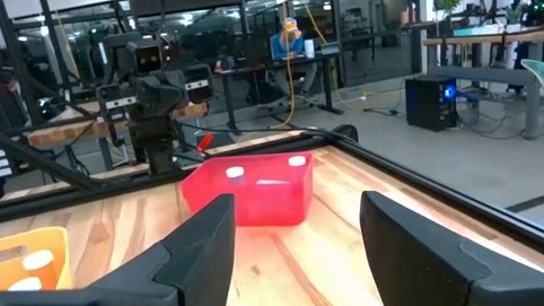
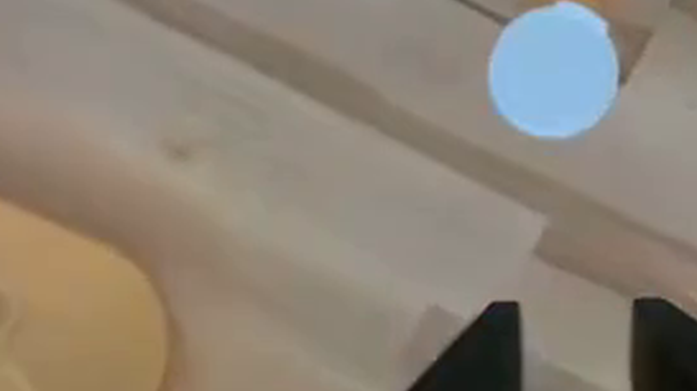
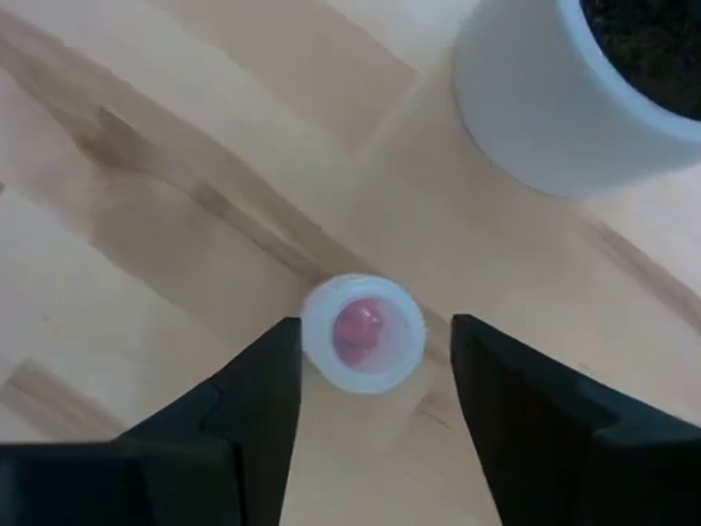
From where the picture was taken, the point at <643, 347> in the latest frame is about 8 inches away.
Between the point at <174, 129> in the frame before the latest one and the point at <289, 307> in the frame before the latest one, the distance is 3 inches.
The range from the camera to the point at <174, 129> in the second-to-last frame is 11 inches.
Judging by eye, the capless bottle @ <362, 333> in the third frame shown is 5 inches from the camera.
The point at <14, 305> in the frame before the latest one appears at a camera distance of 9 inches.
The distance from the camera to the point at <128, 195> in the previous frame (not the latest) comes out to 11 inches.
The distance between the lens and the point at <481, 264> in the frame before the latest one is 10 inches.
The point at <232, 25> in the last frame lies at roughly 7 inches from the camera.
